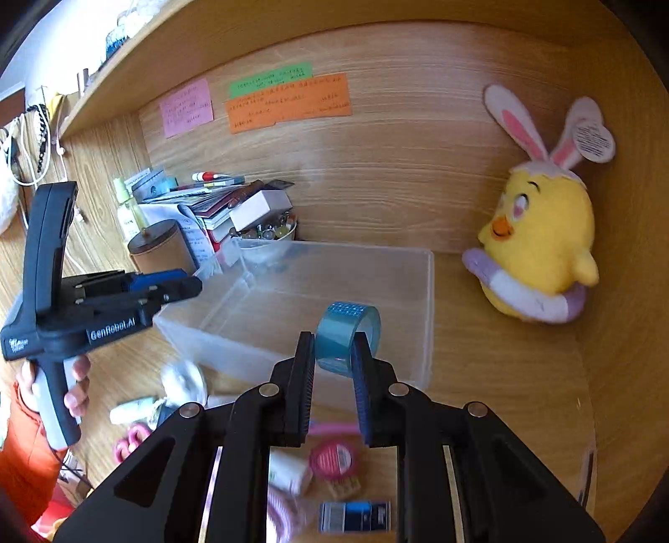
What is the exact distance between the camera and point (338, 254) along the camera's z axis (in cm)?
29.7

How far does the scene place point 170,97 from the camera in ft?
1.112

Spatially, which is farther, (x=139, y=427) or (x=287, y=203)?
(x=287, y=203)

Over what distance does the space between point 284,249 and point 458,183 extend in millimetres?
253

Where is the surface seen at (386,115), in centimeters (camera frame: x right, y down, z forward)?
(7.5, -21.4, 28.7)

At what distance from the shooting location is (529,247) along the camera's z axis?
7.40 inches

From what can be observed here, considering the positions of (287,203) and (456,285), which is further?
(287,203)

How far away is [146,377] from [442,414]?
33.3 centimetres

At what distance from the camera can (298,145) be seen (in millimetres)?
353

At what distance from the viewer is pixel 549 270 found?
0.175 m

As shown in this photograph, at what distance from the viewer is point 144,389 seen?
0.235 metres

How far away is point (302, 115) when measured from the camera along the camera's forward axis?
0.320m

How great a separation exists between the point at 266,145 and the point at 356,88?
16.9cm

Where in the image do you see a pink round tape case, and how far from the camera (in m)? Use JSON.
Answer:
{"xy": [331, 460], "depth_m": 0.154}

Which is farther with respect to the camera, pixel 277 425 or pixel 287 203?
pixel 287 203

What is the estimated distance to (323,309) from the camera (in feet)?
1.033

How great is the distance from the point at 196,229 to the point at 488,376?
43.1 centimetres

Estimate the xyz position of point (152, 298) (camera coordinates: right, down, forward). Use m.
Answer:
(-0.125, 0.015, 0.151)

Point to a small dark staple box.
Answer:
(356,516)

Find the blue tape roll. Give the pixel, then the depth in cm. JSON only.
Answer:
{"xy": [346, 337], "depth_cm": 11.8}
